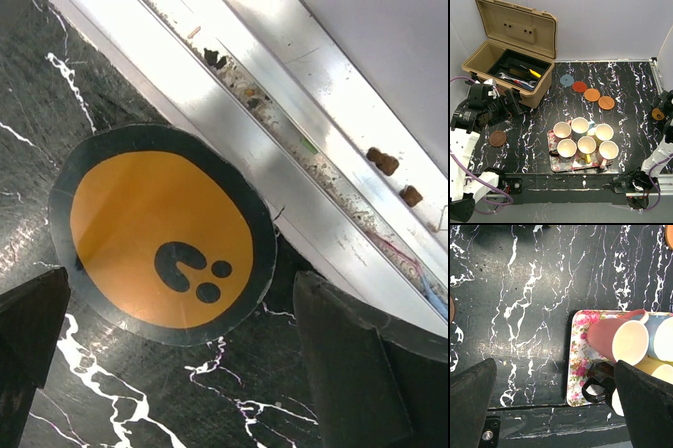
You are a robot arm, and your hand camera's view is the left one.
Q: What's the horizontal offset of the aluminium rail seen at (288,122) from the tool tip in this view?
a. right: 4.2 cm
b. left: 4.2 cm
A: a.
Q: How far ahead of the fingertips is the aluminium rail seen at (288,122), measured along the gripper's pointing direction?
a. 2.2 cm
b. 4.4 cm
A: b.
